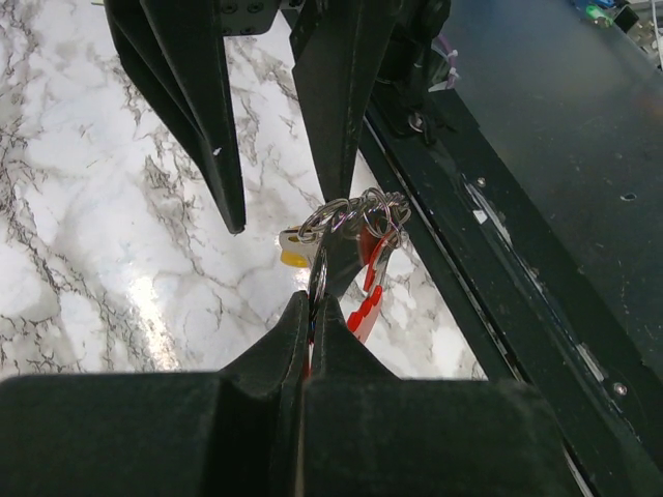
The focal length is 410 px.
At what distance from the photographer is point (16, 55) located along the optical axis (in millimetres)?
409

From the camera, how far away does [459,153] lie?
463mm

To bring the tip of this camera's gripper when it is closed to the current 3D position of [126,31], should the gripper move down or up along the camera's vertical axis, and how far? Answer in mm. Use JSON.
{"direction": "up", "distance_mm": 90}

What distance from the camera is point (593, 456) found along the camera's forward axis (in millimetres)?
340

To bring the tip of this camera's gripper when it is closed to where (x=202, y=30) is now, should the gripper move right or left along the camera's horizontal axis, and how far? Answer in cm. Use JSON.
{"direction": "left", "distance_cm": 2.8}

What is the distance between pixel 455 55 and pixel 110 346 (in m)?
0.521

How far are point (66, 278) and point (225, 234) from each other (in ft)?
0.424

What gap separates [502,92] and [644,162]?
20.4cm

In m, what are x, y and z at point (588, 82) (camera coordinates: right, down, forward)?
(0.366, -0.246, 0.577)

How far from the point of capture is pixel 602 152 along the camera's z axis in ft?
1.685

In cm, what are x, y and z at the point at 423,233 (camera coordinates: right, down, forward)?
(9.0, -2.0, 41.4)

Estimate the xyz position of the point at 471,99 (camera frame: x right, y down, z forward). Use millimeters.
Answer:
(174, -194, 510)

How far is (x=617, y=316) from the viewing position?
405mm

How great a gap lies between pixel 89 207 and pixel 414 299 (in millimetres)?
300

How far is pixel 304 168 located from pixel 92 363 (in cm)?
25.3

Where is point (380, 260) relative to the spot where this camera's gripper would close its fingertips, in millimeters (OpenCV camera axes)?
(29, -15, 48)

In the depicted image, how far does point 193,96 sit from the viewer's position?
0.381ft

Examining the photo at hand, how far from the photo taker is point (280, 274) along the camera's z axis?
0.358 m

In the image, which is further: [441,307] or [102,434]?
[441,307]

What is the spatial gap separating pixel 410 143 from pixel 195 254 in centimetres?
26.5

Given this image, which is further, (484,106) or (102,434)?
(484,106)

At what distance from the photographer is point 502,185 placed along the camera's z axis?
45.4cm

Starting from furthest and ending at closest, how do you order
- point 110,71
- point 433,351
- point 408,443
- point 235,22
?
point 110,71 > point 433,351 > point 235,22 > point 408,443

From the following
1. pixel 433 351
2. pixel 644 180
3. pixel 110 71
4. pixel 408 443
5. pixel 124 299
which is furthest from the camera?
pixel 644 180

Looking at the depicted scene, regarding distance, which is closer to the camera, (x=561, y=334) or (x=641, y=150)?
(x=561, y=334)

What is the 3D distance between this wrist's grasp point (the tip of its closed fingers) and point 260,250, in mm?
225

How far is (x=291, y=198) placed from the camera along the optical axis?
1.298 ft
